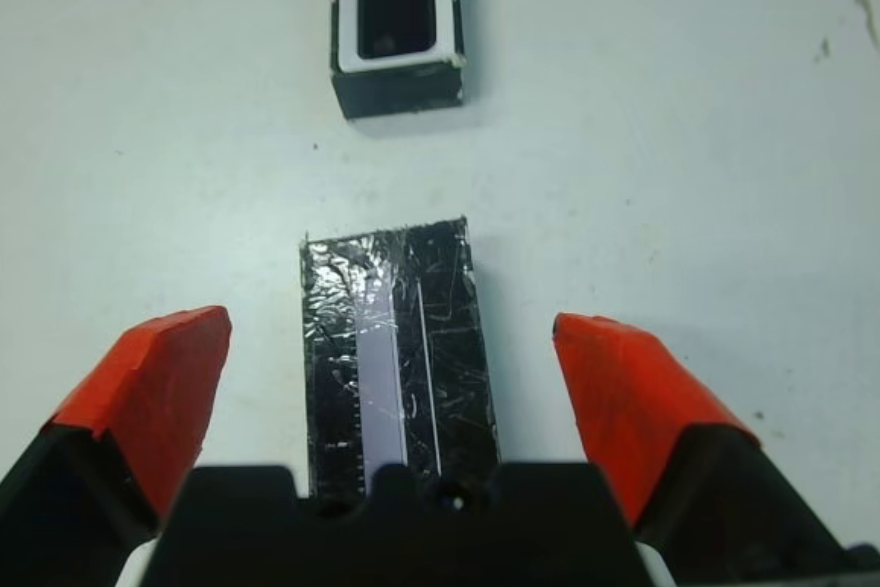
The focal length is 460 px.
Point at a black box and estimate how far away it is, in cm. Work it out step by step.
Pixel: (397, 29)
Opposite edges: (332, 49), (462, 49)
Size in pixels = 462 - 332 = 130 px
Real size ≈ 4.9 cm
Distance = focal length · real size / size in pixels = 460 · 4.9 / 130 = 17.3 cm
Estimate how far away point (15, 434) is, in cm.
17.9
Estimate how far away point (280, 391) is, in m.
0.167
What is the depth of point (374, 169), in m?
0.182
